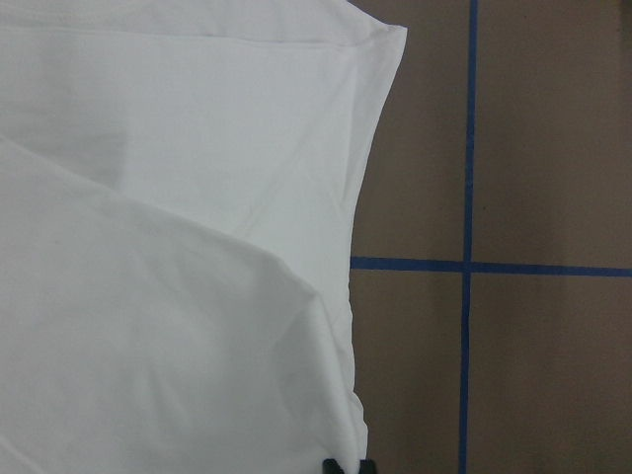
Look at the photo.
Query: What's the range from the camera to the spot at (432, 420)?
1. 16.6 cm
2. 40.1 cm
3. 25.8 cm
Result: 2.
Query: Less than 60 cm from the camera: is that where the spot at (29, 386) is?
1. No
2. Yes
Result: 2.
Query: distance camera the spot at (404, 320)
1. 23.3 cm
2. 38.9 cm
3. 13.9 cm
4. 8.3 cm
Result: 2.
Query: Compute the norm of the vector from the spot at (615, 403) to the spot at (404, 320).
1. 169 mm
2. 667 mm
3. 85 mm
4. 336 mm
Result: 4.
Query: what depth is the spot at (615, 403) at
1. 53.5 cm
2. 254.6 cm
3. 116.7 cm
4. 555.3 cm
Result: 1.
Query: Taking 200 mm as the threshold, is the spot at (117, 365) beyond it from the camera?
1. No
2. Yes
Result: 2.
